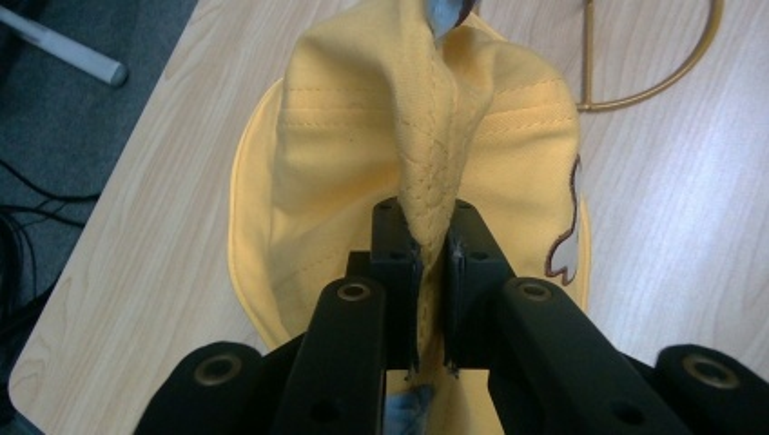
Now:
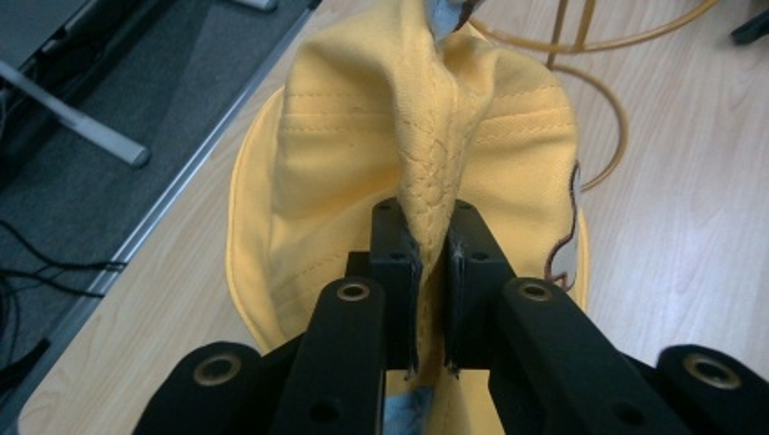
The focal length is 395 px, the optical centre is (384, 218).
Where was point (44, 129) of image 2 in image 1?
[8, 49]
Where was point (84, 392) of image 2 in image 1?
[68, 360]
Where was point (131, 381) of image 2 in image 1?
[115, 348]
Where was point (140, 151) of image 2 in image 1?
[116, 67]
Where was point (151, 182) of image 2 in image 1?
[135, 102]
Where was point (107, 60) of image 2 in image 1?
out of view
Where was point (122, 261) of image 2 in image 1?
hidden
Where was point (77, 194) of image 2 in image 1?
[60, 122]
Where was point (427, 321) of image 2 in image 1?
moved
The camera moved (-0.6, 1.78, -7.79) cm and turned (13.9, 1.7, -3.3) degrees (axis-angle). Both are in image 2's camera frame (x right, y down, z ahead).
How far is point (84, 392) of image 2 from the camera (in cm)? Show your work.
In image 1: (68, 360)
Lens distortion: small
Without the rotation = (68, 360) rotated by (-13.9, -1.7, 3.3) degrees = (-6, 464)
Parallax in x = -6 - 84 = -90 px
Pixels from centre = -6 - 384 = -390 px
Depth = (focal length * move right - pixels from centre * move ahead) / parallax = (395 * (-0.6) - (-390) * (-7.79)) / (-90) = (-237 - 3038.1) / (-90) = -3275.1 / (-90) = 36.4 cm
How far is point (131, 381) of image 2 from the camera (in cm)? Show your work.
In image 1: (115, 348)
Lens distortion: small
Without the rotation = (115, 348) rotated by (-13.9, -1.7, 3.3) degrees = (53, 451)
Parallax in x = 53 - 131 = -78 px
Pixels from centre = 53 - 384 = -331 px
Depth = (focal length * move right - pixels from centre * move ahead) / parallax = (395 * (-0.6) - (-331) * (-7.79)) / (-78) = (-237 - 2578.49) / (-78) = -2815.49 / (-78) = 36.1 cm
